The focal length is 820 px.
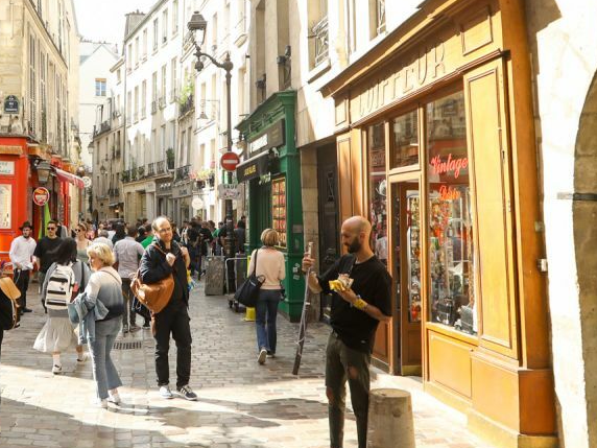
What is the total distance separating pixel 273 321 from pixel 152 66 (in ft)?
108

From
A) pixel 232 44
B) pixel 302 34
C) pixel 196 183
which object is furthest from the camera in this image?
pixel 196 183

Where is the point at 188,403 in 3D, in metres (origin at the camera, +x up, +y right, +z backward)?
(-1.76, -1.12, -8.15)

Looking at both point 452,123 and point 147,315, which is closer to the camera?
point 452,123

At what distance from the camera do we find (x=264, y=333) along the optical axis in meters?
10.6

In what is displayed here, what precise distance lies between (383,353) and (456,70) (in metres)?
4.41

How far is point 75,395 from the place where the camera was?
8.40 meters

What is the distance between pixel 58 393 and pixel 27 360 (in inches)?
80.7

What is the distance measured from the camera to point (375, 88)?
33.2ft

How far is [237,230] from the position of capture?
64.0 feet

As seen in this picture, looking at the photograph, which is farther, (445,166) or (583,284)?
(445,166)

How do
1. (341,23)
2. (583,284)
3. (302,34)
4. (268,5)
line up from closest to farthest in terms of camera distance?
(583,284) → (341,23) → (302,34) → (268,5)

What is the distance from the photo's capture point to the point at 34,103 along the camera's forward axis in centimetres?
2525

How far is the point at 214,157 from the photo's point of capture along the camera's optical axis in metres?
29.8

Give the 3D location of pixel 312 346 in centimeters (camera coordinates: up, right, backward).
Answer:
(-170, 12, -1199)

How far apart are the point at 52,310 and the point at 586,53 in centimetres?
575

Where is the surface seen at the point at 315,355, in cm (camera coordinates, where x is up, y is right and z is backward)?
(-171, 15, -1122)

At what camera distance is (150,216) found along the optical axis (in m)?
44.1

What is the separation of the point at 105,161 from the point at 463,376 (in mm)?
49909

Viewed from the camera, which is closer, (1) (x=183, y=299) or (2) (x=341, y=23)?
(1) (x=183, y=299)

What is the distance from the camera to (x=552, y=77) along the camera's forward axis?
6292mm

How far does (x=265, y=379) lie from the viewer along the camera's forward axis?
31.2 ft

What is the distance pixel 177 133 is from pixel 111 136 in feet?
60.4
